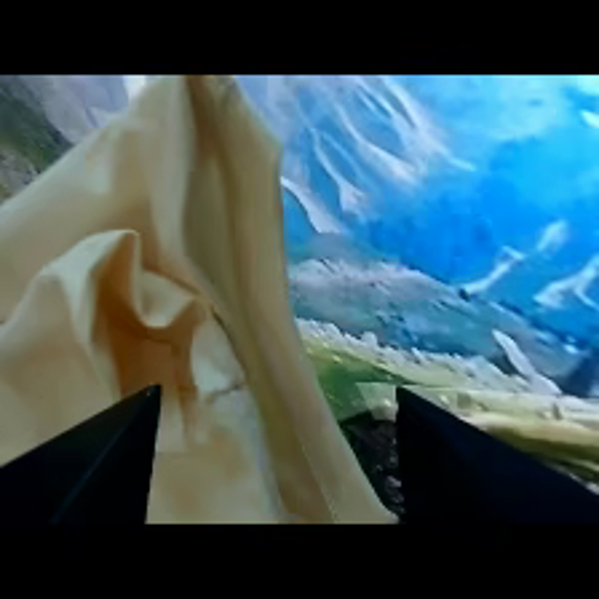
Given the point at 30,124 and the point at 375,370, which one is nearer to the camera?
the point at 375,370

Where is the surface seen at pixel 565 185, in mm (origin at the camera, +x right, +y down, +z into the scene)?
(95, -46, 191)

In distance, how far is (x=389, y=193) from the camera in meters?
0.229

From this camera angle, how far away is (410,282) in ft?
0.766

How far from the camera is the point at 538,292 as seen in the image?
0.672ft

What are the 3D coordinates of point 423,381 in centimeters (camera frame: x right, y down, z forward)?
(6.4, 1.9, 24.1)

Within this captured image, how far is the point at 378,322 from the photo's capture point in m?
0.248

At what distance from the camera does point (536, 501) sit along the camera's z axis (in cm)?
10.4

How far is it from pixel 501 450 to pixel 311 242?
0.150 metres

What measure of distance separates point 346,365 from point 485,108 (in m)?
0.114

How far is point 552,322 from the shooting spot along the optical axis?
204 mm

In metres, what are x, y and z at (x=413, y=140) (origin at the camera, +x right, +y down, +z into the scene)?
(0.054, -0.068, 0.218)

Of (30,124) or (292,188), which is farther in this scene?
(30,124)

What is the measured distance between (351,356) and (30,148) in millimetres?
241

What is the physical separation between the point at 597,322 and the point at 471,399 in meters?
0.052

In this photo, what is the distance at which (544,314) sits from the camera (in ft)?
0.675

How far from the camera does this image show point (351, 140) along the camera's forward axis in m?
0.233

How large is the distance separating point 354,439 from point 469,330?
0.075 metres

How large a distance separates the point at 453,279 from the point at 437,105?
6.0 centimetres

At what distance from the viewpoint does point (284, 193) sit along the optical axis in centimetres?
25.8

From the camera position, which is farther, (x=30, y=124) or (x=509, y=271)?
(x=30, y=124)
